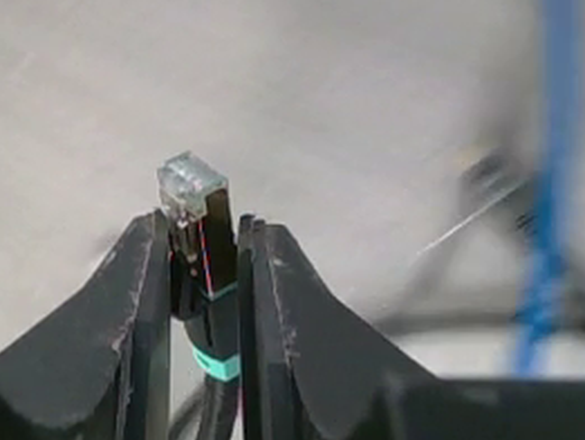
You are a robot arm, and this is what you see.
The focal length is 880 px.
Question: Where along the depth axis is point (x=97, y=167), counting from the camera, in cm?
Answer: 34.1

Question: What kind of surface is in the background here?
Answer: A plain, light grey surface

Question: Say how far the plug at (x=193, y=189) is from point (x=379, y=14). Answer in cm.
Answer: 19.2

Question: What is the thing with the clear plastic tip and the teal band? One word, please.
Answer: Connector

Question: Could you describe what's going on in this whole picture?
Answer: Two dark gripper fingers are holding a cable end with a clear plastic tip and a teal band around it. Behind it is a plain grey surface, with a blurry blue strand on the right and some dark, out-of-focus items near it.

Question: Camera-to-point (x=187, y=7) range, in cm?
Answer: 31.9

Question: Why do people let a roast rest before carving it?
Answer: Resting helps the meat hold on to its juices when it's cut.

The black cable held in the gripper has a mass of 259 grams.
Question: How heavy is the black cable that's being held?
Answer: The black cable has a mass of 259 grams.

Question: Tell me the distance between the camera and the plug at (x=193, y=189). Answer in cm.
Answer: 12.5

